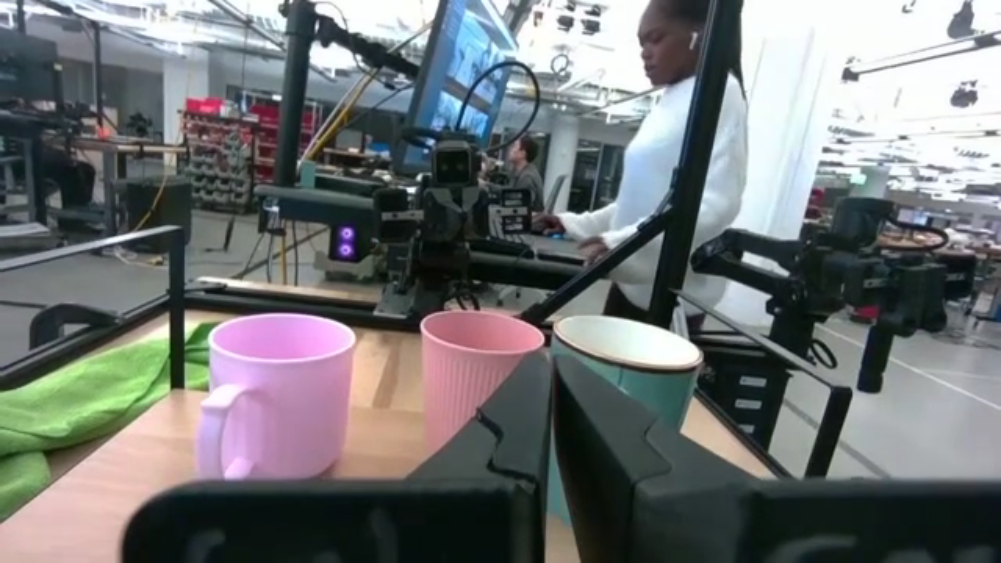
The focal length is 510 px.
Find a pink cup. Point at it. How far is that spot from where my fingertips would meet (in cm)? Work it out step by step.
Where the fingertips would meet: at (552, 375), depth ≈ 11.0 cm
Pink cup: at (272, 427), depth ≈ 30.8 cm
Ahead = object depth − fingertip depth = 30.8 − 11.0 = 19.8 cm
Right of the fingertips ≈ -15.2 cm
Down from the fingertips ≈ 6.7 cm
Total distance = √(ahead² + right² + down²) = √(19.8² + (-15.2)² + 6.7²) = 25.8 cm
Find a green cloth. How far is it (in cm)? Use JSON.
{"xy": [82, 404], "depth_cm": 50.1}
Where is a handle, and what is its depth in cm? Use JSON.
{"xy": [227, 393], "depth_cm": 29.2}
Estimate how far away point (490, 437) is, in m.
0.068
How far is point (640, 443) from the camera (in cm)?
6.6
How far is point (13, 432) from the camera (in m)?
0.408
